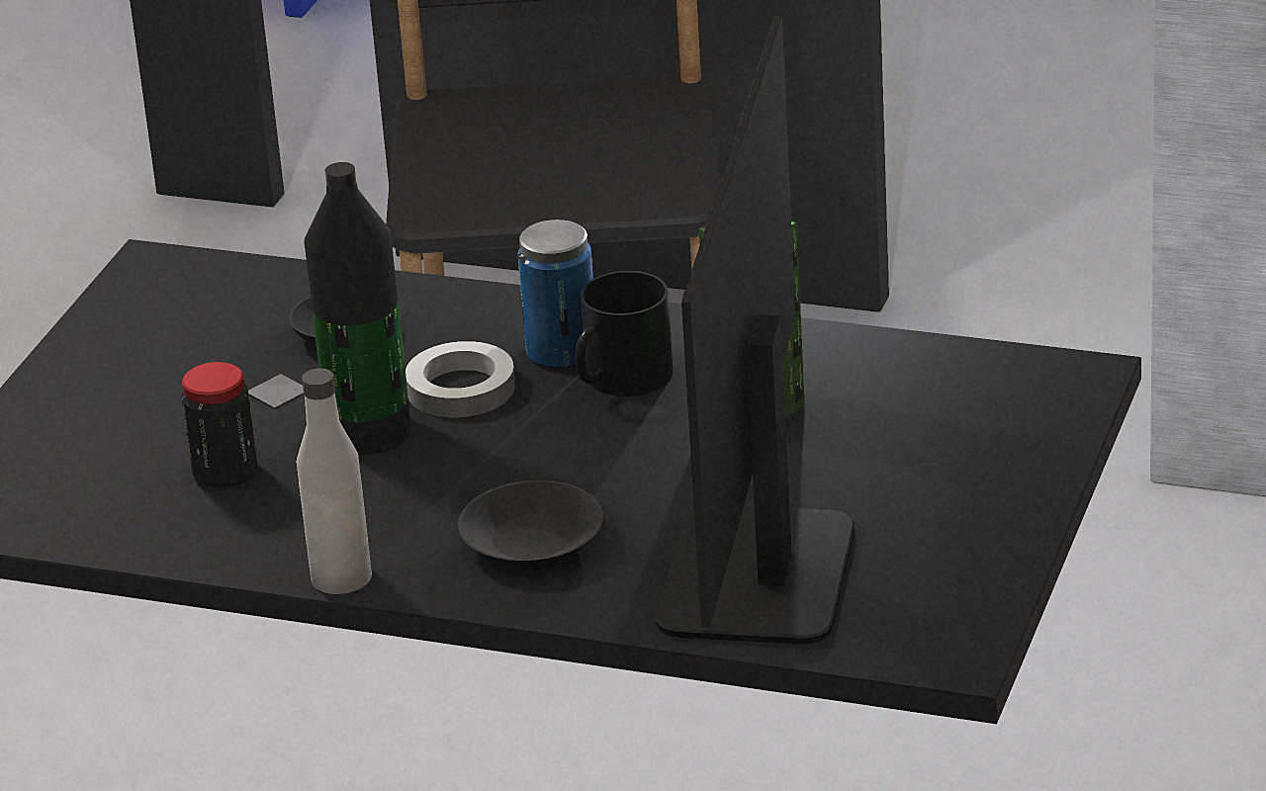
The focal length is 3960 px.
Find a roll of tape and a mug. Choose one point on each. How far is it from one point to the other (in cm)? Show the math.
Roll of tape: at (460, 396), depth ≈ 412.7 cm
Mug: at (625, 334), depth ≈ 411.4 cm
Offset in the image plane ≈ 18.4 cm
Depth offset = 412.7 - 411.4 = 1.3 cm
Distance = √(offset in the image plane² + depth offset²) = √(18.4² + 1.3²) = 18.4 cm
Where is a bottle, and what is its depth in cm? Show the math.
Location: (358, 314)
Opposite edges: (313, 313), (398, 303)
Span in the image = √((398 - 313)² + (313 - 303)²) = 86 px
Actual span ≈ 8.7 cm
Depth = focal length × actual span / span in the image = 3960 × 8.7 / 86 = 400.6 cm
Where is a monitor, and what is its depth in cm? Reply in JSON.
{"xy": [748, 409], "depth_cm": 372.6}
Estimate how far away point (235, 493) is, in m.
4.038
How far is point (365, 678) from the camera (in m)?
5.102
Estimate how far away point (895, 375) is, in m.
4.158
